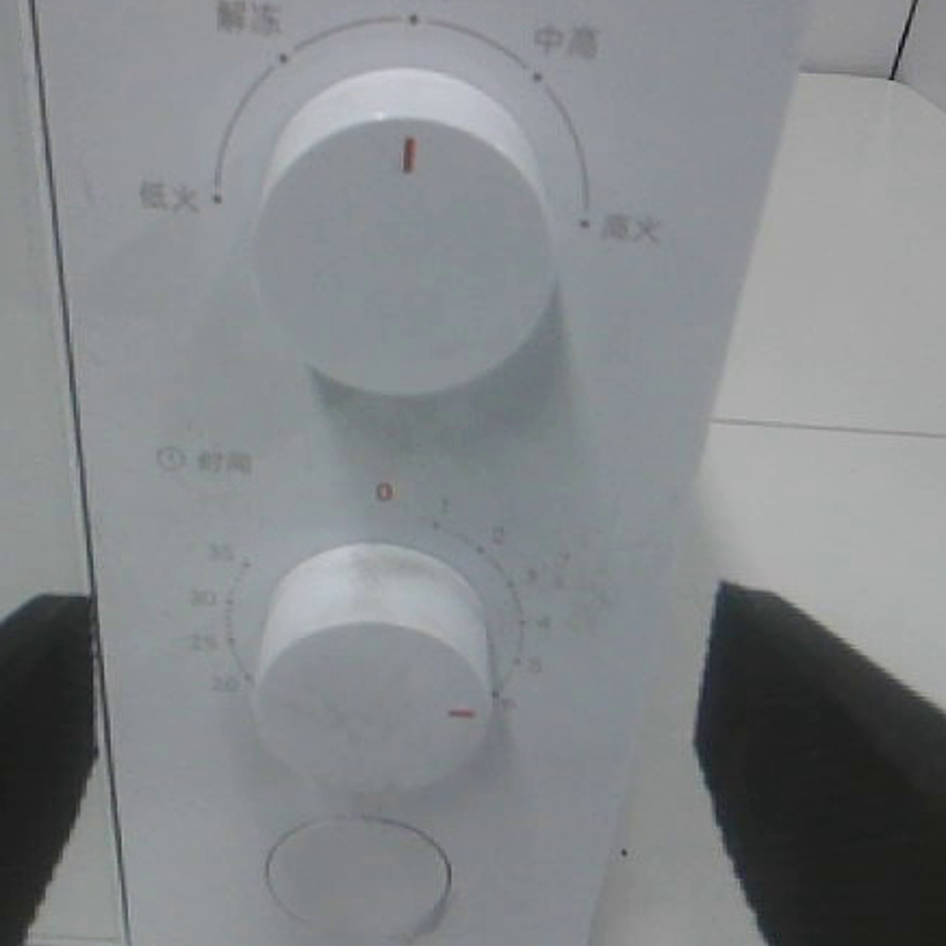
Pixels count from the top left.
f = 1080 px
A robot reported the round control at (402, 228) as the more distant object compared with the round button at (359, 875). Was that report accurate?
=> no
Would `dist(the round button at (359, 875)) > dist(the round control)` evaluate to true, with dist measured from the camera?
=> yes
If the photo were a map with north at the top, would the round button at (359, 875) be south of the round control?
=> yes
